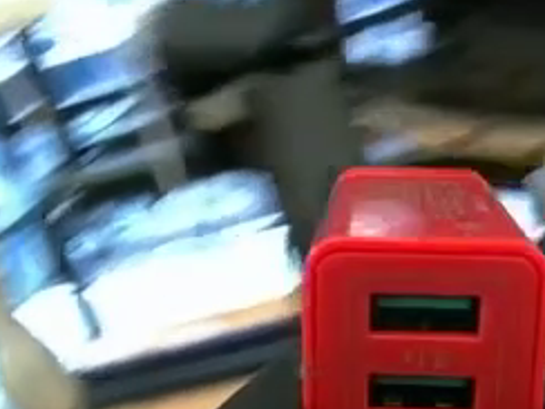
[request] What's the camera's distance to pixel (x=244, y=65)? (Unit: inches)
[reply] 6.9 inches
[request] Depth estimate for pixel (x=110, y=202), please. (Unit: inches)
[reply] 46.2 inches
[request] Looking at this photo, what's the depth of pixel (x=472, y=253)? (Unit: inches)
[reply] 3.0 inches
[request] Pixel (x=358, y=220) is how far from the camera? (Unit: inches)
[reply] 3.4 inches
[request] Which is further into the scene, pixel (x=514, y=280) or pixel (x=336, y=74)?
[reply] Pixel (x=336, y=74)
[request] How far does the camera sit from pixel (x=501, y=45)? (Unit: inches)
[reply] 7.0 inches
